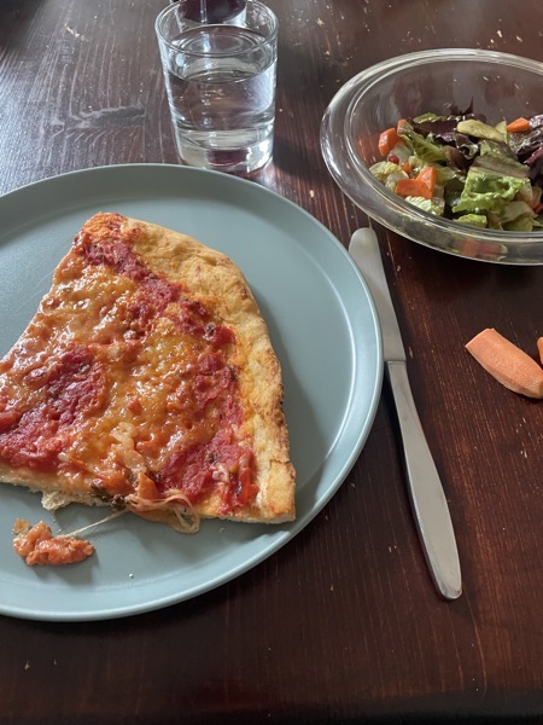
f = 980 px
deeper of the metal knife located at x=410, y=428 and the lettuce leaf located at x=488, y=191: The lettuce leaf
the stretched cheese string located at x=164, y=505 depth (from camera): 48.1cm
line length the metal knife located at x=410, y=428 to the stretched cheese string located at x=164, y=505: 13.5cm
